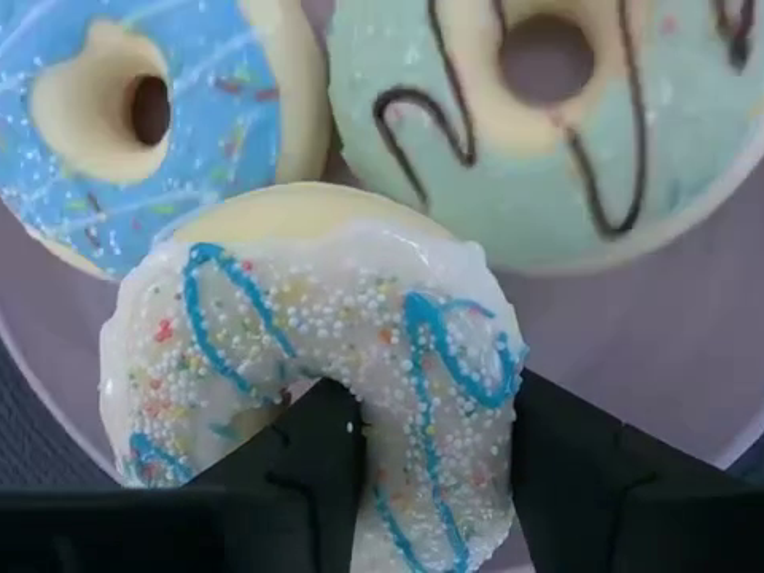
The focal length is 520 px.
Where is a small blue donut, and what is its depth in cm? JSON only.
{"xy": [229, 48], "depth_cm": 9.7}
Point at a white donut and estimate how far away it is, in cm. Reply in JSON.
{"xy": [339, 293], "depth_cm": 8.0}
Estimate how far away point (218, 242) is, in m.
0.09
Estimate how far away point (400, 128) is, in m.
0.10
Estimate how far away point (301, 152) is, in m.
0.10
